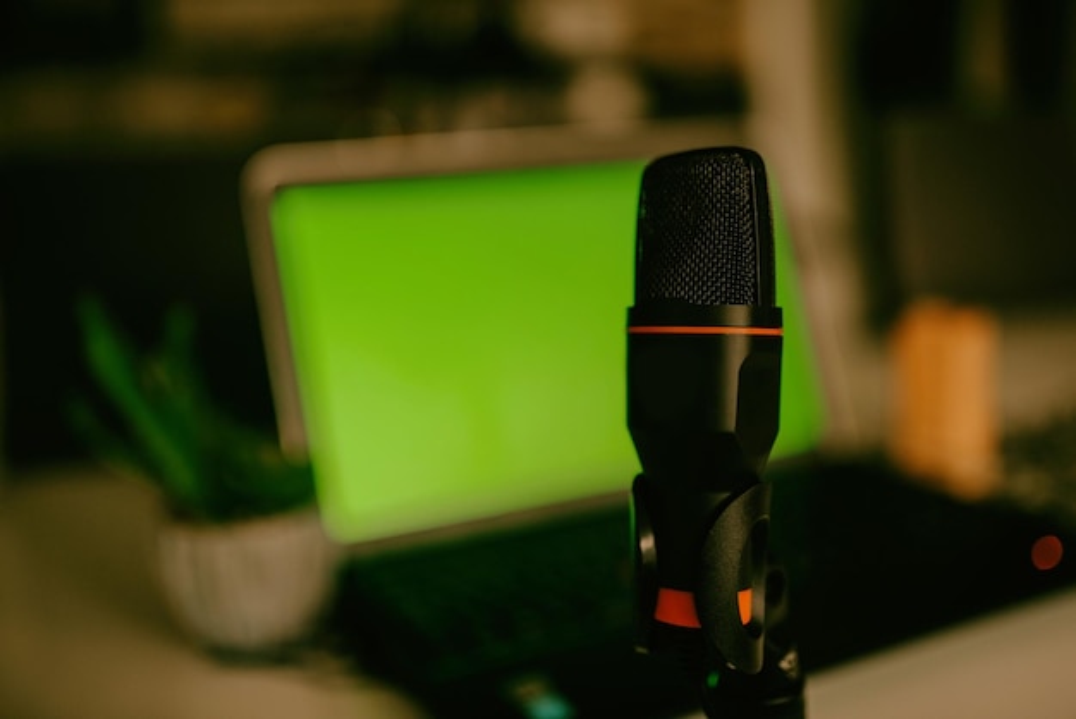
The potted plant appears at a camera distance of 0.714 m.
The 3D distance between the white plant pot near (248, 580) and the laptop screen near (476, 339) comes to 0.229 m.
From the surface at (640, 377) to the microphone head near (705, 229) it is 0.054 m.
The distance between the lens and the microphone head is 0.499 m.
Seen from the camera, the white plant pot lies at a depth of 0.695 m.
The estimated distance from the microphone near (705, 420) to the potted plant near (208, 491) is 0.308 m.
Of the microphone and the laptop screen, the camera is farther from the laptop screen.
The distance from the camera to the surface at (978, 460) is 0.908 m.
